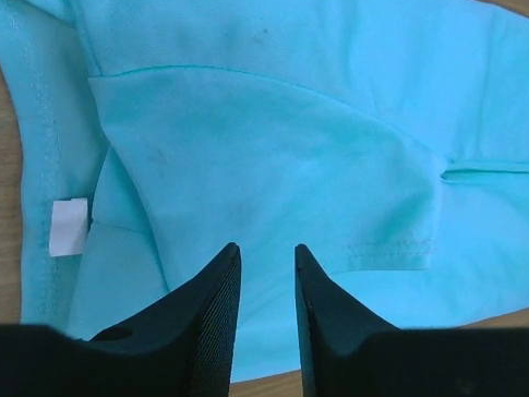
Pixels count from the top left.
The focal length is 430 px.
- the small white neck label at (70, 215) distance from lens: 0.174 m
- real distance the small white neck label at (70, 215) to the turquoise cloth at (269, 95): 0.097 m
